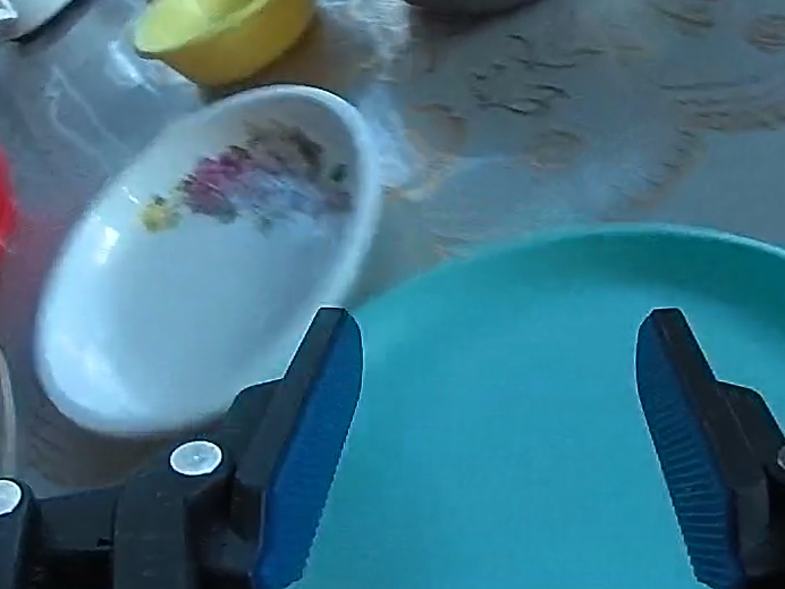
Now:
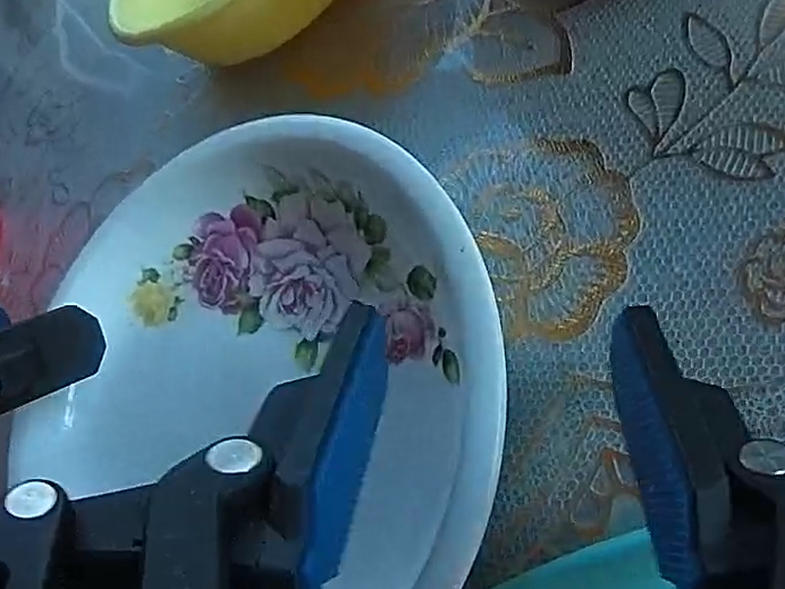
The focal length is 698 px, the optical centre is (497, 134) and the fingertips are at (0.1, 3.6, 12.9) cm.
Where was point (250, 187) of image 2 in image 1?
[232, 138]
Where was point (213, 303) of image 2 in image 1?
[203, 212]
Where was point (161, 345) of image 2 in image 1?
[163, 246]
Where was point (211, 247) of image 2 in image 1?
[203, 180]
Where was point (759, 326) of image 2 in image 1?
[526, 180]
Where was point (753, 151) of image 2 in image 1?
[537, 98]
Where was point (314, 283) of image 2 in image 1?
[271, 188]
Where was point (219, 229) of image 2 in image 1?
[209, 168]
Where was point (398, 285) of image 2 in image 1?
[325, 177]
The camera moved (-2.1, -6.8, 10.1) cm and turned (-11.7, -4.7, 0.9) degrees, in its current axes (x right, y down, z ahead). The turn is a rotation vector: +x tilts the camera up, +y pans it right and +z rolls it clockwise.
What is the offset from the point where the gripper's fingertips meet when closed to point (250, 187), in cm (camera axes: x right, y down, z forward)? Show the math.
In image 1: (232, 138)
Lens distortion: small
Corrected for the turn = (232, 138) rotated by (11.7, 4.7, -0.9) degrees = (290, -1)
Disparity in y = -1 - 187 = -188 px
Pixels from centre = -1 - 134 = -135 px
Depth = (focal length · move down - pixels from centre · move ahead) / disparity = (698 · (-6.8) - (-135) · 10.1) / (-188) = (-4746.4 - (-1363.5)) / (-188) = -3382.9 / (-188) = 18.0 cm
Right of the camera ≈ -6.7 cm
Down from the camera ≈ 1.4 cm
From the fingertips = (right, down, depth) - fingertips = (-6.7, 1.4, 18.0) - (0.1, 3.6, 12.9) = (-6.8, -2.2, 5.1) cm
Is that point where the fingertips would close? no
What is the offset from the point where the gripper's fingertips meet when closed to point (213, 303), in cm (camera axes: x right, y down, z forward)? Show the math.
In image 1: (203, 212)
Lens distortion: large, but it has little effect on this depth
Corrected for the turn = (203, 212) rotated by (11.7, 4.7, -0.9) degrees = (269, 73)
Disparity in y = 73 - 303 = -230 px
Pixels from centre = 73 - 134 = -61 px
Depth = (focal length · move down - pixels from centre · move ahead) / disparity = (698 · (-6.8) - (-61) · 10.1) / (-230) = (-4746.4 - (-616.1)) / (-230) = -4130.3 / (-230) = 18.0 cm
Right of the camera ≈ -7.9 cm
Down from the camera ≈ 4.7 cm
From the fingertips = (right, down, depth) - fingertips = (-7.9, 4.7, 18.0) - (0.1, 3.6, 12.9) = (-8.0, 1.1, 5.1) cm
Is that point where the fingertips would close? no
